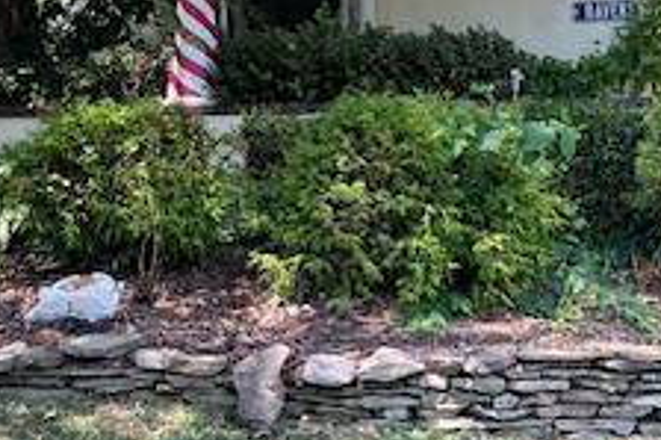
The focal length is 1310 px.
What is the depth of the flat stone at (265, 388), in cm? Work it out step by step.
Endpoints: (269, 344), (257, 433)
True size ≈ 36.8 cm
Size in the image = √((269 - 257)² + (433 - 344)²) = 90 px
Depth = focal length × true size / size in the image = 1310 × 36.8 / 90 = 535.6 cm
